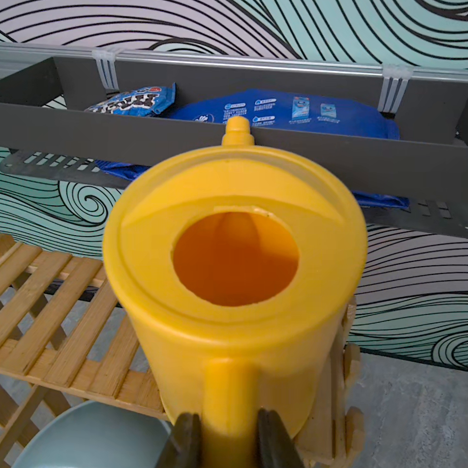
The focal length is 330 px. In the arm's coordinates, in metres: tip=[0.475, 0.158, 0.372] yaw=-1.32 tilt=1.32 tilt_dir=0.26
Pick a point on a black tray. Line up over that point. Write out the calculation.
Black tray: at (352, 157)
Where the gripper would land: (223, 427)
Offset right in the image ≈ 0.081 m
Offset up in the image ≈ 0.154 m
Image right, in the arm's axes = (cos(yaw), sin(yaw)) = (cos(-1.32), sin(-1.32)) = (0.248, -0.969)
Image up, in the arm's axes = (-sin(yaw), cos(yaw)) = (0.969, 0.248)
Move = offset right * image right + offset up * image up = 0.081 * (0.248, -0.969) + 0.154 * (0.969, 0.248) = (0.169, -0.040) m
New position = tip + move = (0.475, 0.158) + (0.169, -0.040) = (0.644, 0.118) m
Length of the move = sqrt(0.169^2 + (-0.040)^2) = 0.174 m
Lined up already (within 0.02 m)? 0.174 >= 0.02, so no
